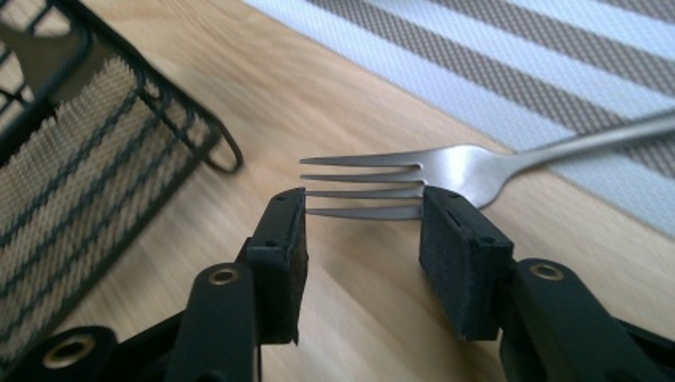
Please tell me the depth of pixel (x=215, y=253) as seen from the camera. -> 132 mm
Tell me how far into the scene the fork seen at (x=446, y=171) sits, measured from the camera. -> 114 mm
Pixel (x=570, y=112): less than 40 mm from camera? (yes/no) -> no
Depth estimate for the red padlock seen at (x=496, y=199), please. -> I don't see a red padlock.
